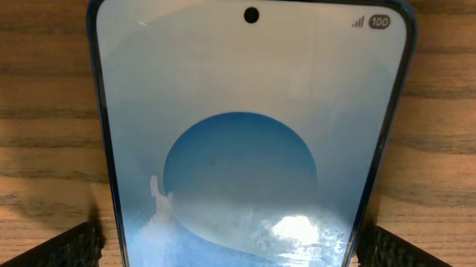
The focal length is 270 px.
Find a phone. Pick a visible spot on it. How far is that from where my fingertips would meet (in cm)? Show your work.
Where the fingertips would meet: at (228, 240), depth ≈ 9.5 cm
Phone: at (248, 82), depth ≈ 6.7 cm
Forward = object depth - fingertip depth = 6.7 - 9.5 = -2.8 cm
Right of the fingertips ≈ 0.5 cm
Down from the fingertips ≈ -4.9 cm
Total distance = sqrt(forward^2 + right^2 + down^2) = sqrt((-2.8)^2 + 0.5^2 + (-4.9)^2) = 5.7 cm
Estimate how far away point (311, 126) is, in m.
0.072
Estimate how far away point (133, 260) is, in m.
0.090
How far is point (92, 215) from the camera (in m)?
0.092
